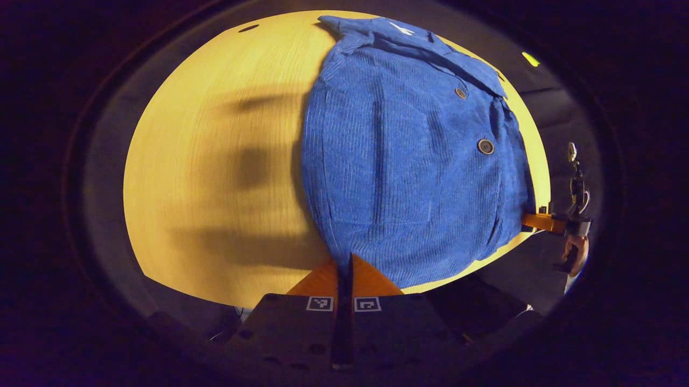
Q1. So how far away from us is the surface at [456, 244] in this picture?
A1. 6.5 in.

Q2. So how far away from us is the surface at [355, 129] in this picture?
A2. 5.3 in.

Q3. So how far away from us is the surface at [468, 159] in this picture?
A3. 6.4 in.

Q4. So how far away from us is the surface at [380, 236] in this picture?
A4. 5.6 in.

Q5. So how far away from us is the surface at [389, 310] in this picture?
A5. 2.5 in.

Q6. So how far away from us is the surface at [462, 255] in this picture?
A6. 6.5 in.

